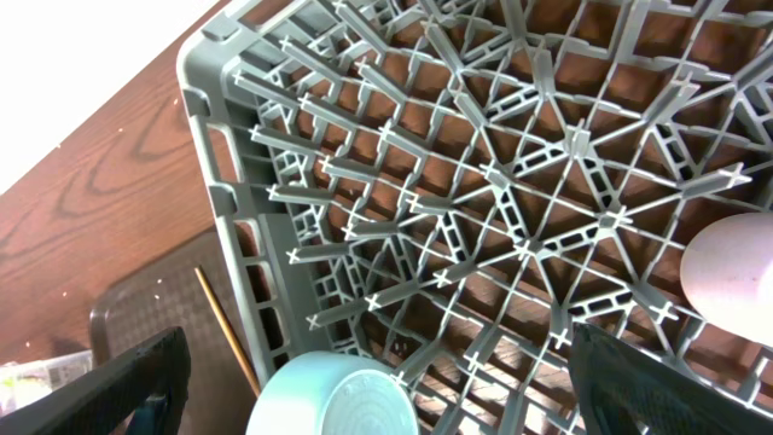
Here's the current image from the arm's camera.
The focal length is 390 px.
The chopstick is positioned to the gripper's left.
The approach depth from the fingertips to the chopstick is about 273mm.
